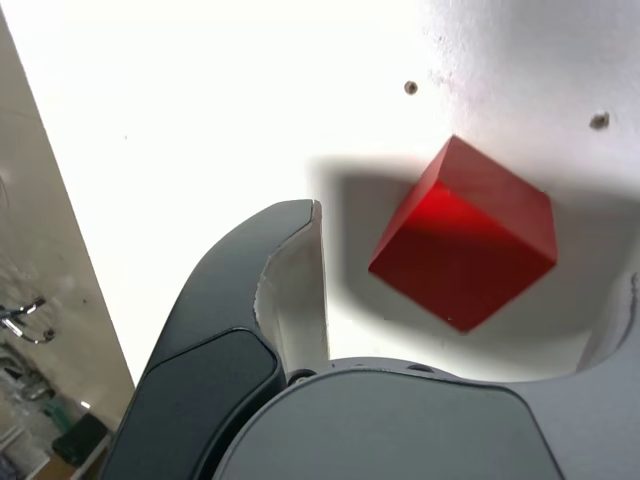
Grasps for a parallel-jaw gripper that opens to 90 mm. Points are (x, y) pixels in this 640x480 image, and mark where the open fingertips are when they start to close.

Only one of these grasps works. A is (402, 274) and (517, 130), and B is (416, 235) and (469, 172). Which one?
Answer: A

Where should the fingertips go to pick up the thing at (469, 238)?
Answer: [[372, 247], [550, 155]]

